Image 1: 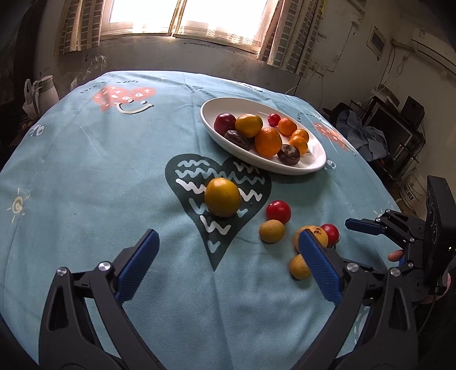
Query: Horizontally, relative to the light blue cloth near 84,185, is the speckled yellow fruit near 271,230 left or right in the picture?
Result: right
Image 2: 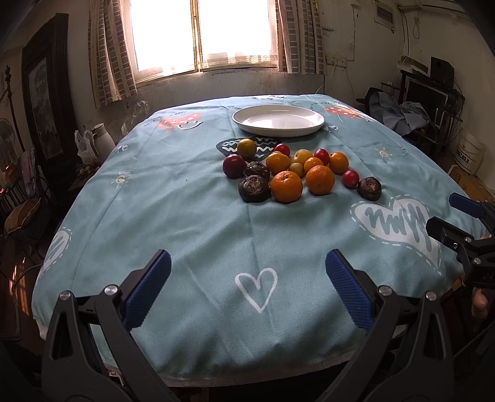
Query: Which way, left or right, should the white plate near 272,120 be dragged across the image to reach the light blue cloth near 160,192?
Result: left
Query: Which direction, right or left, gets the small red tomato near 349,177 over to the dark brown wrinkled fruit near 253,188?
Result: left
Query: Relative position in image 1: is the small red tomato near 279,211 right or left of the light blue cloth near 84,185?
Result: right
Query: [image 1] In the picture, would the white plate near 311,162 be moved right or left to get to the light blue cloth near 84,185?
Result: left
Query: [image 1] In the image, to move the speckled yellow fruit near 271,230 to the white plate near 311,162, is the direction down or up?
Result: up
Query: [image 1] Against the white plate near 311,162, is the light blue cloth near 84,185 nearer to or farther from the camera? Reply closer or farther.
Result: closer
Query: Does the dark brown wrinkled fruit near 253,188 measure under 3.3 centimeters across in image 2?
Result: No.
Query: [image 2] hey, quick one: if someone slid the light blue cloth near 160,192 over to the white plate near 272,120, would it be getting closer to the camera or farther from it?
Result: farther
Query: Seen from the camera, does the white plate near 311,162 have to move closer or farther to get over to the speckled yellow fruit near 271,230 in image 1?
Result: closer
